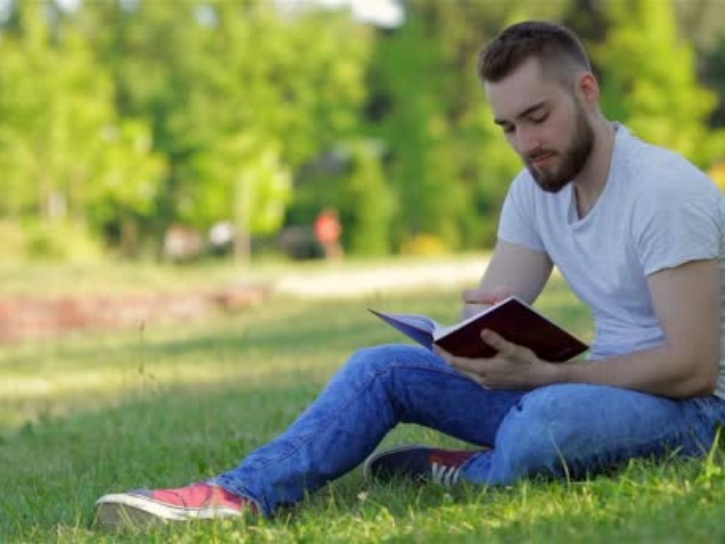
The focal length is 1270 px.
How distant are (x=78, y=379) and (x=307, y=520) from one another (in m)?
4.71

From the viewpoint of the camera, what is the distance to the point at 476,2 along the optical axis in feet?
151

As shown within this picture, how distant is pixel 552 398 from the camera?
3329 mm

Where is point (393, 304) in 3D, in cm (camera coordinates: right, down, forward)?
(27, 29, 1127)

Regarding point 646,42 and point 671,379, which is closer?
point 671,379

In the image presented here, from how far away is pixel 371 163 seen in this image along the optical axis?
1257 inches

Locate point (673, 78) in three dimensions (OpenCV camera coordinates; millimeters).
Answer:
(7881, -4898, 32320)

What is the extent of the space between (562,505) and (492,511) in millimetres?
182

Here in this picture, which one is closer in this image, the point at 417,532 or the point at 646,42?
the point at 417,532

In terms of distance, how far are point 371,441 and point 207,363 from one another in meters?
4.51

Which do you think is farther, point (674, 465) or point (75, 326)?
point (75, 326)

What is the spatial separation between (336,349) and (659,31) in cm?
2635

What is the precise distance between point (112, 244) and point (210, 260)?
838 centimetres

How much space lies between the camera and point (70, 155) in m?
27.2

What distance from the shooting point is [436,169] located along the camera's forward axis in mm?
32987

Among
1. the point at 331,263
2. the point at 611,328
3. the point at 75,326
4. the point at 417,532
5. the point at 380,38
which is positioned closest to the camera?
the point at 417,532

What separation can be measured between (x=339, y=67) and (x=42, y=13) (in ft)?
24.8

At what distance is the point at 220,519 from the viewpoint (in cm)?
335

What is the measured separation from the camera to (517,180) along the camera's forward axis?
3.93 m

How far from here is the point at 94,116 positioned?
90.0ft

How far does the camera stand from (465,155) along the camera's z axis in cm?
3534

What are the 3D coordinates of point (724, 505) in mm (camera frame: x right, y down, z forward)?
(806, 519, 2843)

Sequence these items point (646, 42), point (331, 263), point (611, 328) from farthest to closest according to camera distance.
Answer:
1. point (646, 42)
2. point (331, 263)
3. point (611, 328)
